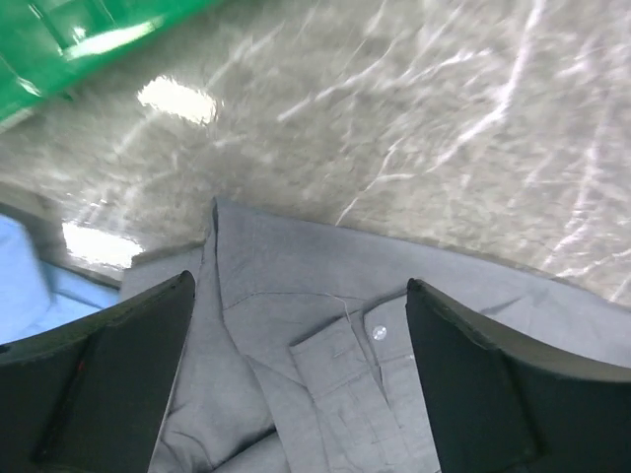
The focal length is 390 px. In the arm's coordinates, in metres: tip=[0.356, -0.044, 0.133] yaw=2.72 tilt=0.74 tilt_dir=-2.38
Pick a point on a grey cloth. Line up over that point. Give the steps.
Grey cloth: pixel (308, 298)
Where the gripper would land: (247, 230)
Offset right in the image ≈ 0.044 m
Offset up in the image ≈ -0.054 m
Image right, in the arm's axes = (cos(yaw), sin(yaw)) = (cos(2.72), sin(2.72)) = (-0.912, 0.409)
Image up, in the arm's axes = (-sin(yaw), cos(yaw)) = (-0.409, -0.912)
Move = offset right × image right + offset up × image up = 0.044 × (-0.912, 0.409) + (-0.054) × (-0.409, -0.912) = (-0.018, 0.067) m
New position = tip + move = (0.356, -0.044) + (-0.018, 0.067) = (0.338, 0.023) m
Length of the move = √((-0.018)² + 0.067²) = 0.069 m
Lined up before the move (within 0.02 m)? 0.069 ≥ 0.02, so no
